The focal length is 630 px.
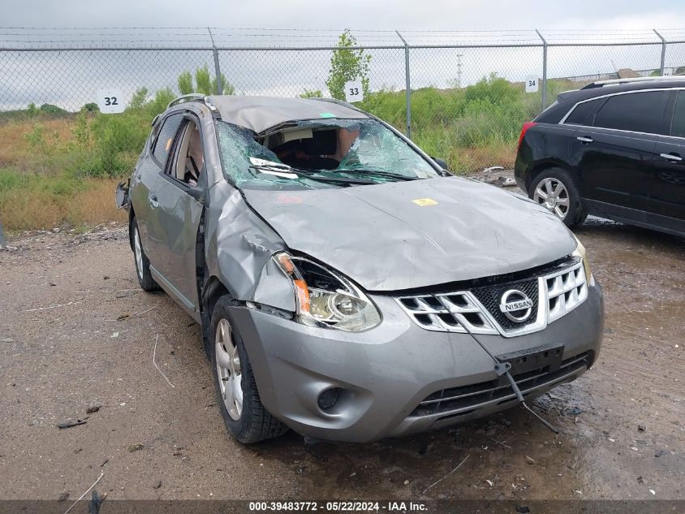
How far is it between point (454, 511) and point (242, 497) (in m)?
0.92

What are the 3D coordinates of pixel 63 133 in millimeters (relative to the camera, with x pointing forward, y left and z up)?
(11950, 5264, 2329)

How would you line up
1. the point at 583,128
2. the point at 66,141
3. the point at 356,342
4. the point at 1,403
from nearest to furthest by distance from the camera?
the point at 356,342 → the point at 1,403 → the point at 583,128 → the point at 66,141

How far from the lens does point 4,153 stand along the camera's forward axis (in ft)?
42.4

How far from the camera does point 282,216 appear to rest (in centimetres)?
312

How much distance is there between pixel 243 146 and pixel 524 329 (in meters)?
2.14

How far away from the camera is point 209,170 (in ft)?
12.1

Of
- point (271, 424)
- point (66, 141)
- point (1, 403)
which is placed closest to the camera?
point (271, 424)

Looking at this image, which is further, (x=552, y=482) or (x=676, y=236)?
(x=676, y=236)

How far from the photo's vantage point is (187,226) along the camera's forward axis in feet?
12.3

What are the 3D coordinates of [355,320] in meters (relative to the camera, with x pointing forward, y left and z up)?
(2.56, -0.05, -0.26)

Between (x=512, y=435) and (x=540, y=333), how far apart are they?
0.76m

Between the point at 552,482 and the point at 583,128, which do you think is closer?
the point at 552,482

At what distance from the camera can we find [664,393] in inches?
141

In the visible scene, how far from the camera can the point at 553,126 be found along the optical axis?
7.26 metres

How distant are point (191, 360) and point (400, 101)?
997 cm

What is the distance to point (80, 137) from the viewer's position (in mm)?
11387

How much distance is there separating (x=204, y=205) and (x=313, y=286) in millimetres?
1136

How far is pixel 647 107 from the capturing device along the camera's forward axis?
6.42 metres

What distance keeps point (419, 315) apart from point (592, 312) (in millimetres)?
970

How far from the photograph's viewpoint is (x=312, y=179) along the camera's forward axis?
3.80 m

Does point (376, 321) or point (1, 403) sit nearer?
point (376, 321)

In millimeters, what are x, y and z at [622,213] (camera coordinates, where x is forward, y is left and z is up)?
(6494, -2867, 441)
